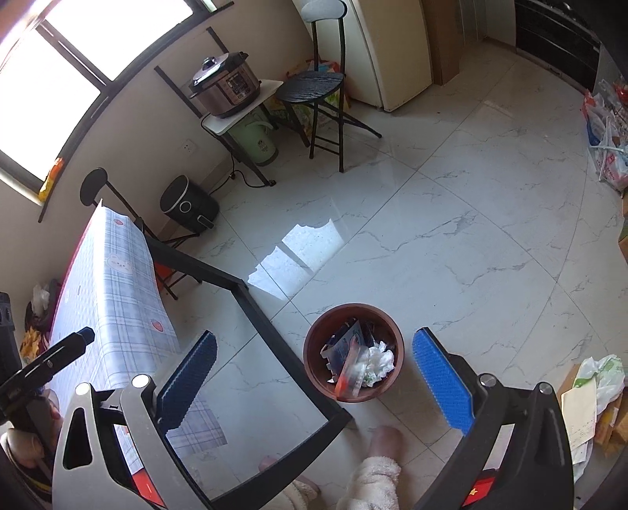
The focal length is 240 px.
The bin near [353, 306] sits 0.60 metres from the camera.
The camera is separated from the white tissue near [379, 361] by 0.57 metres.
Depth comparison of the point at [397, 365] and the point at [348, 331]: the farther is the point at [348, 331].
